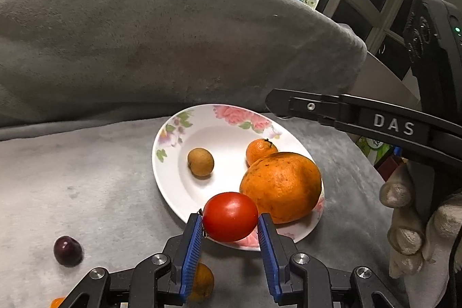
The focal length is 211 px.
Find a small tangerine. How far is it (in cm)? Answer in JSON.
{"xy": [261, 150], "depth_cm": 22.0}
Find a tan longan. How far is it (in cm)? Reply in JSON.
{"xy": [201, 162], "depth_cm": 19.5}
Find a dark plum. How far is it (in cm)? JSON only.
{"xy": [67, 251], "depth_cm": 10.6}
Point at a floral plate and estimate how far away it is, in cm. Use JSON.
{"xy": [173, 163], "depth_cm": 18.6}
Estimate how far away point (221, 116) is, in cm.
25.1
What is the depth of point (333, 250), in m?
0.195
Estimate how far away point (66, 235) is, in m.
0.125
